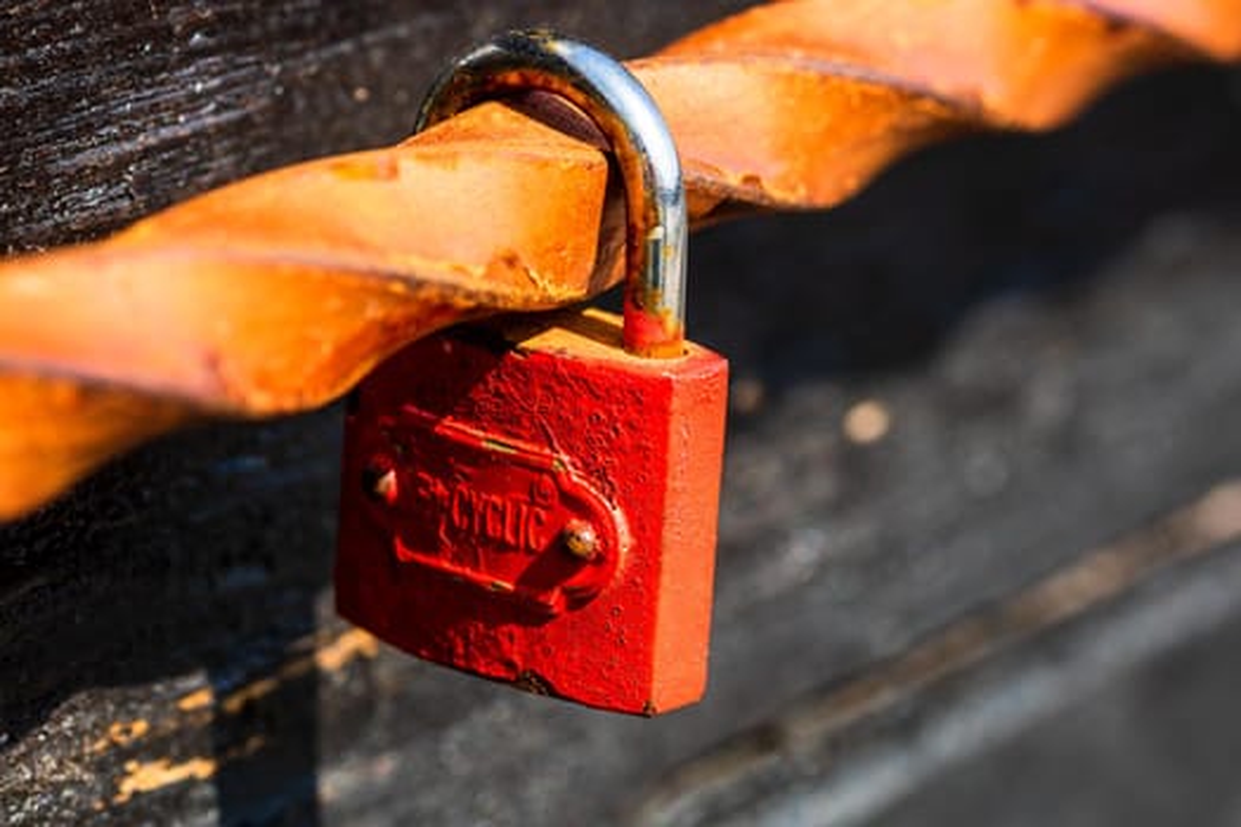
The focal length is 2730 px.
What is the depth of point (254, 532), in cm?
36.4
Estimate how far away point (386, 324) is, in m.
0.259
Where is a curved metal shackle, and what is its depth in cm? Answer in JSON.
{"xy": [627, 147], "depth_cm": 27.8}
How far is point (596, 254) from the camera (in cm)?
28.4
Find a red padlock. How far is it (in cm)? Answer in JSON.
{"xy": [549, 450], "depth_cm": 29.0}
